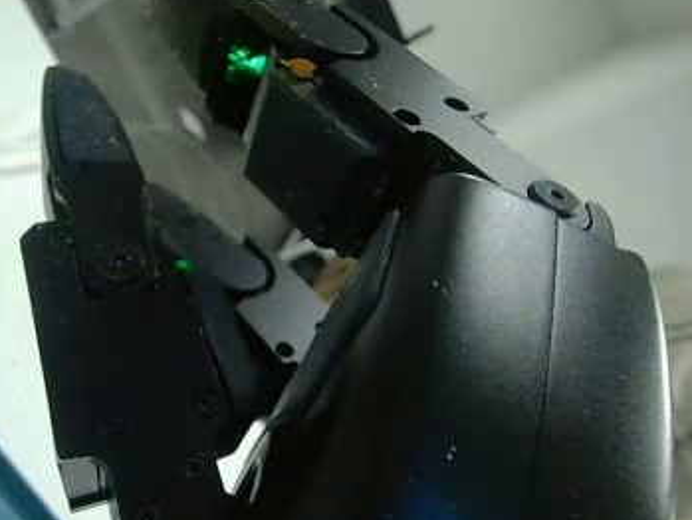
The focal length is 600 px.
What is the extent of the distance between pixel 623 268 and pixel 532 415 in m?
0.03

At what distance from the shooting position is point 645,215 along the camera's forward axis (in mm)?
3090

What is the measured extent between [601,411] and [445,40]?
340.8 centimetres

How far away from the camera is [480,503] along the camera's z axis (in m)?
0.06

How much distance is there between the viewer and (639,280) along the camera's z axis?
81mm

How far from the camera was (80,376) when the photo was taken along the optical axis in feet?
0.24

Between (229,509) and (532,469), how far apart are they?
0.112 feet

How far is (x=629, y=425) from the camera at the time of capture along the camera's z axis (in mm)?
67

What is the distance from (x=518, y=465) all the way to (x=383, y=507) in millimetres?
14

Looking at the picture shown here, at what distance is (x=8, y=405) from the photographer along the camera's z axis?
286 mm

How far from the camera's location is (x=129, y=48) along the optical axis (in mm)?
2454

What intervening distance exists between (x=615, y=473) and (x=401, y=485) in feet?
0.07

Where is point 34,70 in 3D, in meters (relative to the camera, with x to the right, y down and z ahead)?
(-0.246, -0.152, 0.454)

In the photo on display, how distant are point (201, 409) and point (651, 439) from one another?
2.01 inches

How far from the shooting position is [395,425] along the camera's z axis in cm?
5.9

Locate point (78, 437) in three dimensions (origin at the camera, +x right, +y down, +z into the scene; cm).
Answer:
(-3.3, 2.2, 6.8)

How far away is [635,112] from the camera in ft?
10.07

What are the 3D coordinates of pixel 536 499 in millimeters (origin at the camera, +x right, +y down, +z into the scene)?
(18, 23, 59)
